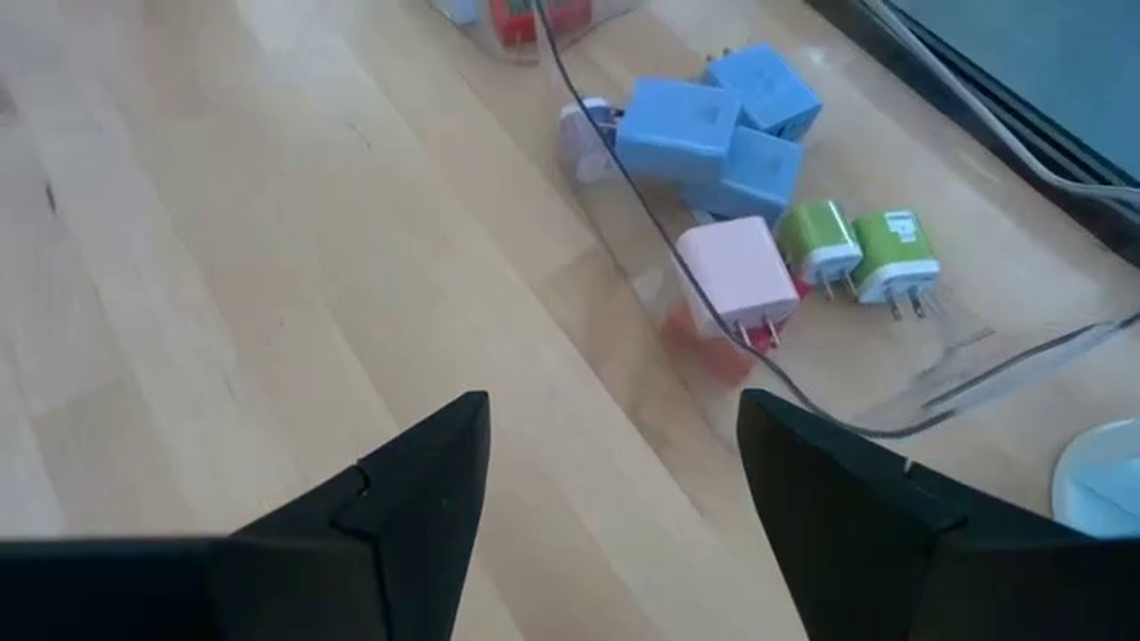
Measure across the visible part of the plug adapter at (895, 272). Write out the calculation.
Actual span ≈ 5.5 cm
Edges: (895, 210), (895, 316)
Apparent span = 316 − 210 = 106 px
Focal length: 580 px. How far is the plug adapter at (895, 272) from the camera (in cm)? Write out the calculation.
Depth = focal length × actual span / apparent span = 580 × 5.5 / 106 = 30.1 cm
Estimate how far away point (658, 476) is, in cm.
27.6
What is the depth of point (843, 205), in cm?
34.2
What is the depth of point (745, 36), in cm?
39.6
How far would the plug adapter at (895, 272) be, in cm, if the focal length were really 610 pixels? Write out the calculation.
Depth = focal length × actual span / apparent span = 610 × 5.5 / 106 = 31.7 cm
